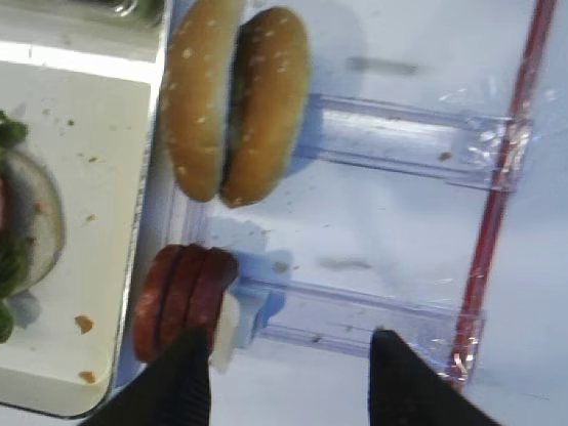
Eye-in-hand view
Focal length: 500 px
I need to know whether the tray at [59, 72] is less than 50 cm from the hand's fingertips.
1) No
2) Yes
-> 2
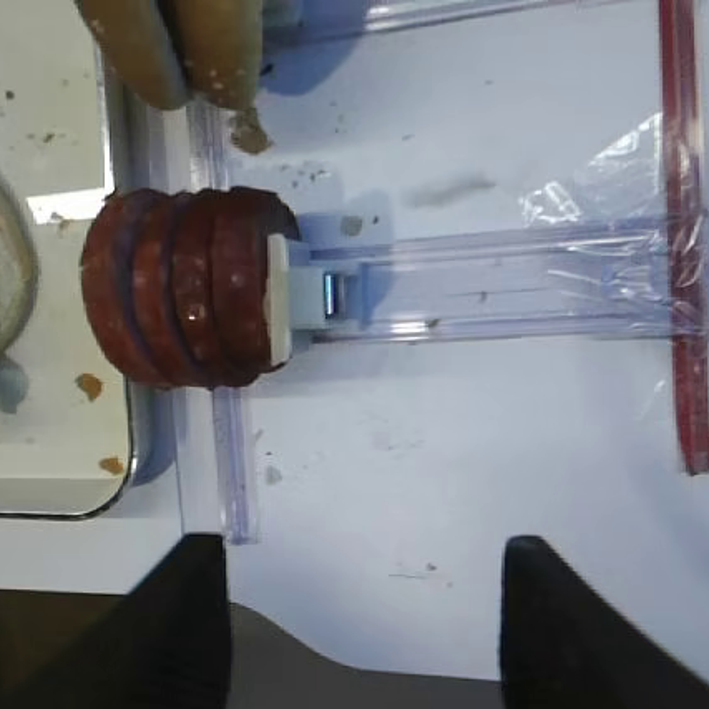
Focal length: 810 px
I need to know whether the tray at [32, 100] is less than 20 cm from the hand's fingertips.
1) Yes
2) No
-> 2
